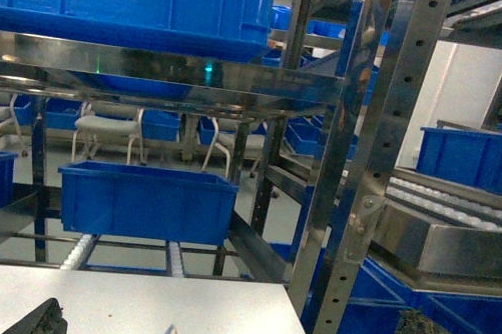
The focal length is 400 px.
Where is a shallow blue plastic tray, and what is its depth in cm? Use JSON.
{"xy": [134, 201], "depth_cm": 105.3}
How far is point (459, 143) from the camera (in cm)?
122.4
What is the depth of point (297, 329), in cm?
58.3
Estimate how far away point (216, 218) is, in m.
1.08
